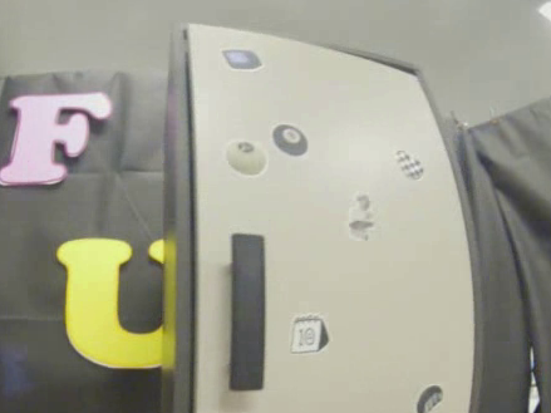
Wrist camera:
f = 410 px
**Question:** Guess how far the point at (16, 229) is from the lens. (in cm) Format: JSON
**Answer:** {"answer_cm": 81.1}

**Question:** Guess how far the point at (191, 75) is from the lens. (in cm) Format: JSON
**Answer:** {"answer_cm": 50.1}

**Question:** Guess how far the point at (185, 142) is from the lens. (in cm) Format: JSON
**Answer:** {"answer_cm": 44.5}

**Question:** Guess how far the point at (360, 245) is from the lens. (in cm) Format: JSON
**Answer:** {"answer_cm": 46.2}

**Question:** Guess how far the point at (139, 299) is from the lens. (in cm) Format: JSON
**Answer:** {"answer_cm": 81.5}

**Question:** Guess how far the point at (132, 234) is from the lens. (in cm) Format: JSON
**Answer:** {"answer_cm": 89.4}

